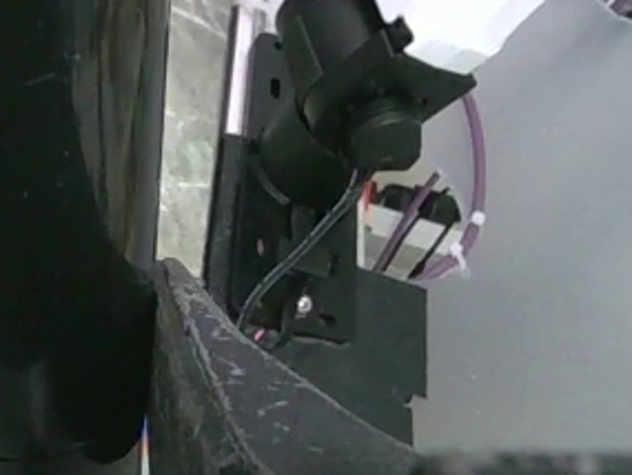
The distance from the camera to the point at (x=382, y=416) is 20.3 inches.
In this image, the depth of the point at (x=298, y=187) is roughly 20.9 inches.
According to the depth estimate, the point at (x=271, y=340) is 20.1 inches from the camera.
